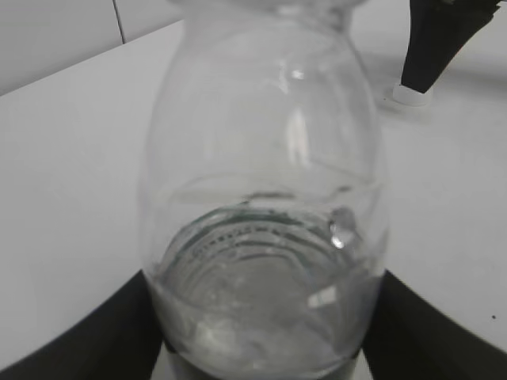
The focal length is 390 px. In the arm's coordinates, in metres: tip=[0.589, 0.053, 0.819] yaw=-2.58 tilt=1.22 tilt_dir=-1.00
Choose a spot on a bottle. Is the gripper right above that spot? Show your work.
Bottle: at (263, 210)
Going straight down, the gripper lands at: (264, 376)
Offset right in the image ≈ 0.001 m
Offset up in the image ≈ 0.099 m
Image right, in the arm's axes = (cos(yaw), sin(yaw)) = (cos(-2.58), sin(-2.58)) = (-0.846, -0.533)
Image up, in the arm's axes = (-sin(yaw), cos(yaw)) = (0.533, -0.846)
Move = offset right × image right + offset up × image up = 0.001 × (-0.846, -0.533) + 0.099 × (0.533, -0.846) = (0.052, -0.084) m
Target = tip + move = (0.589, 0.053) + (0.052, -0.084) = (0.641, -0.031) m
Distance to move = √(0.052² + (-0.084)²) = 0.099 m
Lined up (within 0.02 m)? 0.099 ≥ 0.02, so no
